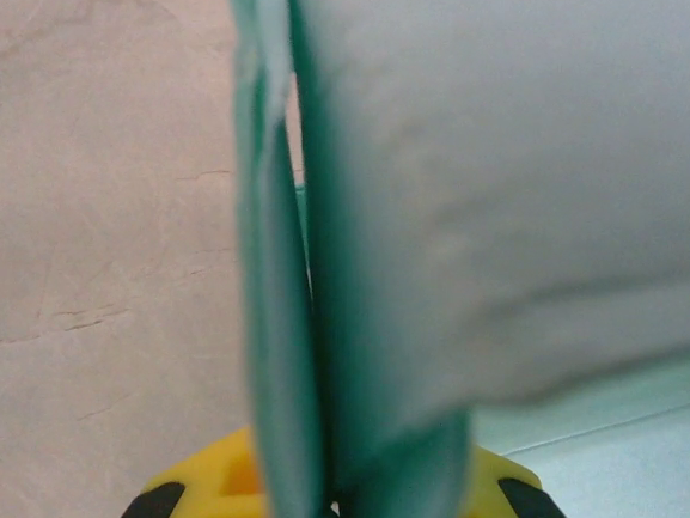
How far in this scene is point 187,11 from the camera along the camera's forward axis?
15.7 centimetres

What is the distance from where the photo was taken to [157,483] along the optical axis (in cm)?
6.3

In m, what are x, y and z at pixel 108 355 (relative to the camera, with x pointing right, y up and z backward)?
(-0.073, -0.030, -0.143)

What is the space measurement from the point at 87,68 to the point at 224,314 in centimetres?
8.9

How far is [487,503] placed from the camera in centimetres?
5.8

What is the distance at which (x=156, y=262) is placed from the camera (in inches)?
5.98

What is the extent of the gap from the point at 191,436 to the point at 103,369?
1.50 inches

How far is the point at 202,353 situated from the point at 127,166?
0.218ft

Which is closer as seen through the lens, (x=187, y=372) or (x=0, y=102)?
(x=0, y=102)

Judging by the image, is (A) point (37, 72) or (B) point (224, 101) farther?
(B) point (224, 101)

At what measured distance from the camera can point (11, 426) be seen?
0.423ft

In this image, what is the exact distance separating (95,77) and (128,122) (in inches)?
0.63

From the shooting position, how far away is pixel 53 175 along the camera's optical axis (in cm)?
13.4

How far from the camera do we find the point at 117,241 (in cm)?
14.5

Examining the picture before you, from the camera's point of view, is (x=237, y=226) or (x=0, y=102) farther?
(x=237, y=226)

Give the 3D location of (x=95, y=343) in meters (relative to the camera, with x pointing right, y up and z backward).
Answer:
(-0.076, -0.026, -0.141)

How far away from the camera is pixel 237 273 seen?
0.169 m

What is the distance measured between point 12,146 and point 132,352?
0.069 meters

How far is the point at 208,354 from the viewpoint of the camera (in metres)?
0.162

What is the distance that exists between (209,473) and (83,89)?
125 mm

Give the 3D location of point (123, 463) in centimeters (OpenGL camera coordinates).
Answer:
(-7.0, -6.4, -14.6)
